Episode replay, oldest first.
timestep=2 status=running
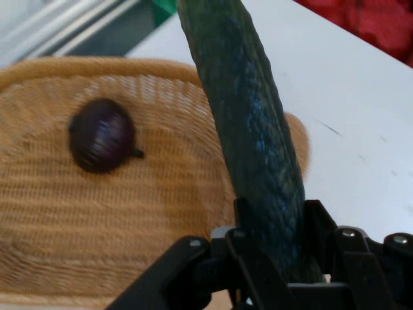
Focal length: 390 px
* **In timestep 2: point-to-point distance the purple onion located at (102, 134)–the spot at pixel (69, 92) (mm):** 112
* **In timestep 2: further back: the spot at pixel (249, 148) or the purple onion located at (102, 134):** purple onion located at (102, 134)
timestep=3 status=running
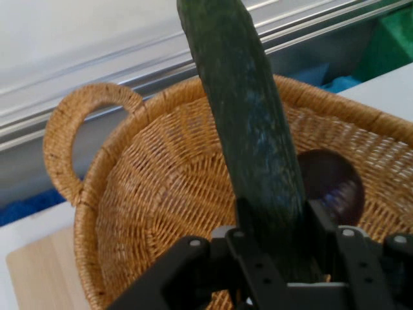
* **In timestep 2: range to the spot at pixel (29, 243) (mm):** 409
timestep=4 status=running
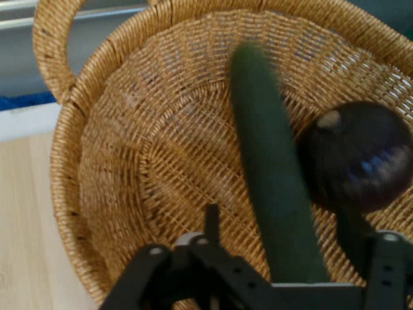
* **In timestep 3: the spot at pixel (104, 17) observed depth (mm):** 486
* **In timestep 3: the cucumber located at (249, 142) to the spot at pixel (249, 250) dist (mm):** 56
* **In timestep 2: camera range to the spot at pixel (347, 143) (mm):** 487
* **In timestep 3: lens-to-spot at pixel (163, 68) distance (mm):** 493
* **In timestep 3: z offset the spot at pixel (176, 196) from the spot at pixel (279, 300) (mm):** 282
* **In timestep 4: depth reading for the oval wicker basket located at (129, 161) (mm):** 298
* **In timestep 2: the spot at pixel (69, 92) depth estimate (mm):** 476
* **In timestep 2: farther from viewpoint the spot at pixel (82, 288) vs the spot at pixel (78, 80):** spot at pixel (78, 80)
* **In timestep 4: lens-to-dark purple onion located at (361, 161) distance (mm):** 247
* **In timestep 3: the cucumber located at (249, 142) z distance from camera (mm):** 166
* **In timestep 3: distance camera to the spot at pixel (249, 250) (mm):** 122
